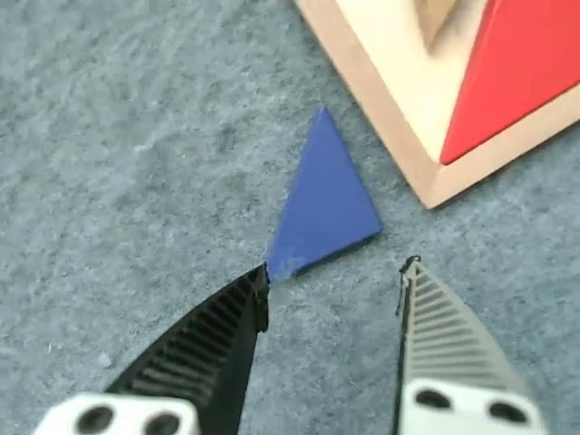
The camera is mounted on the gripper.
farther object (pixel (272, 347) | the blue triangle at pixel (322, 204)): pixel (272, 347)
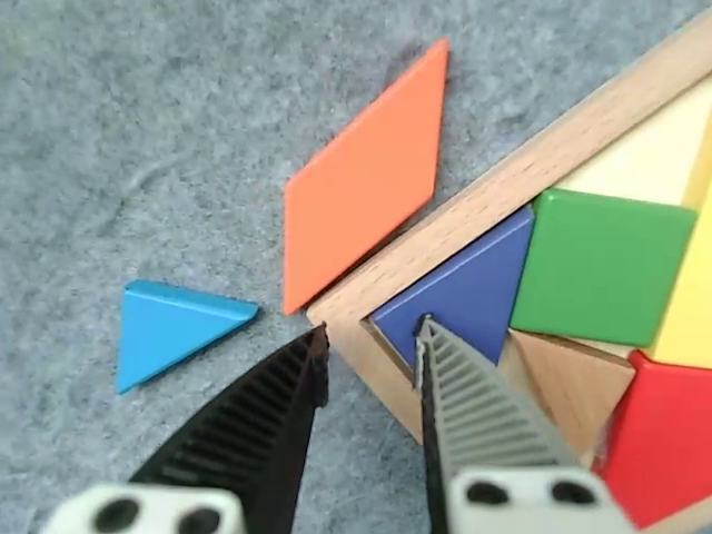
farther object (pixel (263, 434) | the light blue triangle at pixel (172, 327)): the light blue triangle at pixel (172, 327)
